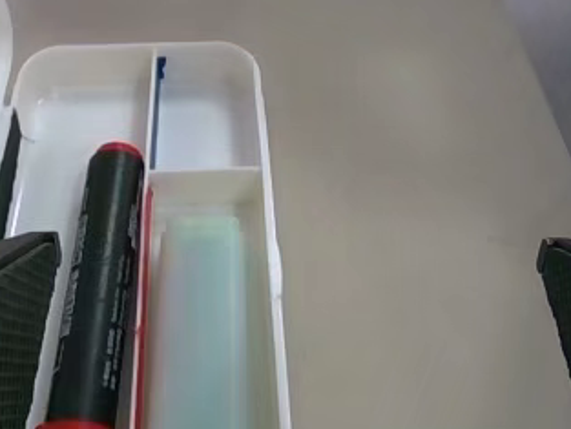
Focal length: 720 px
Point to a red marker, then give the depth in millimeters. 84,366, 178 mm
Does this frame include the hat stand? No
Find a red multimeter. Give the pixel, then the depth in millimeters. This photo doesn't show any red multimeter.
